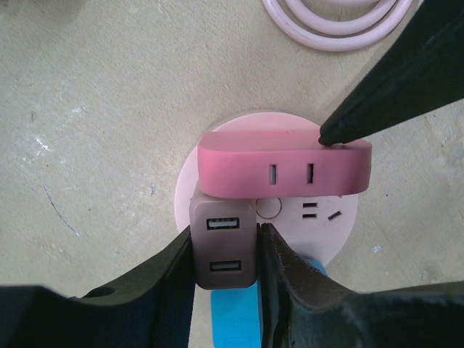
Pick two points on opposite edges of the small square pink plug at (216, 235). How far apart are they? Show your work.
Physical size: about 2.5 cm
Endpoints: (190, 237), (256, 234)
Apparent size = sqrt((256 - 190)^2 + (237 - 234)^2) = 66 px
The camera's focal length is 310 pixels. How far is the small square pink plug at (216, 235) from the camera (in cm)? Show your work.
Distance from the camera = focal length * physical size / apparent size = 310 * 2.5 / 66 = 11.7 cm
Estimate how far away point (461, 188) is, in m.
0.207
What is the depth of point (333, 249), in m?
0.175
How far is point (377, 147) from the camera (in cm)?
19.5
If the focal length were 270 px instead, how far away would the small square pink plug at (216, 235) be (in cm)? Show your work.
Distance from the camera = focal length * physical size / apparent size = 270 * 2.5 / 66 = 10.2 cm
